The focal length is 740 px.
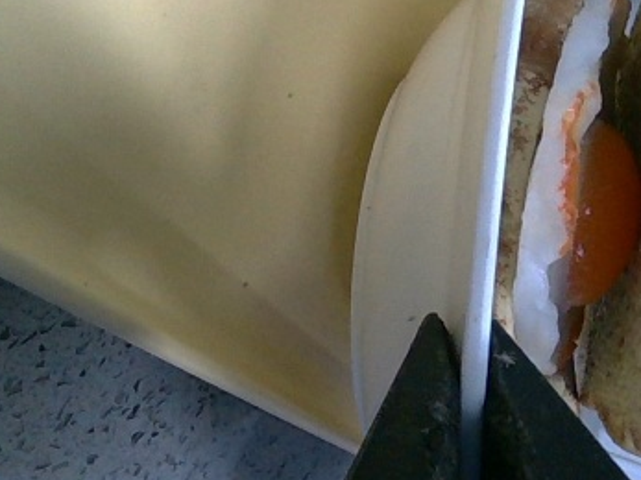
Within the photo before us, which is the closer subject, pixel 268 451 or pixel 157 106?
pixel 157 106

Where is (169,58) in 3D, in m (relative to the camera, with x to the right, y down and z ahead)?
(-0.021, -0.026, 0.106)

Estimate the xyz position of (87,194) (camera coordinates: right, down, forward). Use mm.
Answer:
(-30, -6, 98)

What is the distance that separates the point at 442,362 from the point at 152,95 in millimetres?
55

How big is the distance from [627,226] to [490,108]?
46 mm

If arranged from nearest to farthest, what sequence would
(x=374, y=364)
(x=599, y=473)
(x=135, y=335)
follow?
(x=599, y=473) → (x=135, y=335) → (x=374, y=364)

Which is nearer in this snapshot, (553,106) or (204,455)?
(553,106)

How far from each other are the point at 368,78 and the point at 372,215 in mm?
40

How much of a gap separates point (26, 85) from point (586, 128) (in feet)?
0.277

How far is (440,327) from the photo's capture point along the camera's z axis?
0.093m

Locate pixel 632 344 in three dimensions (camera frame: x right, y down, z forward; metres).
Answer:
(0.051, 0.017, 0.118)

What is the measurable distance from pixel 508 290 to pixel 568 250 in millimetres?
12

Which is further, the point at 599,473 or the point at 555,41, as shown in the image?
the point at 555,41

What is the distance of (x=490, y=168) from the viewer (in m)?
0.085

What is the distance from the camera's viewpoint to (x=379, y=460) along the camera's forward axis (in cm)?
7.2

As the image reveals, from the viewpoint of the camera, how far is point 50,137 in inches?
3.54

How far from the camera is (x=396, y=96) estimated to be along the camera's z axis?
0.133 meters

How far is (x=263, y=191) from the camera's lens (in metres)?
0.133

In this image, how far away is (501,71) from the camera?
0.285 ft

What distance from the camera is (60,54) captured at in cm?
8.9

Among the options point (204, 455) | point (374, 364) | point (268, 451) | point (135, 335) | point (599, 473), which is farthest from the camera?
point (268, 451)

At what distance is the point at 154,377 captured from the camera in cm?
12.8

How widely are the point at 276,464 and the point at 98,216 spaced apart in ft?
0.310
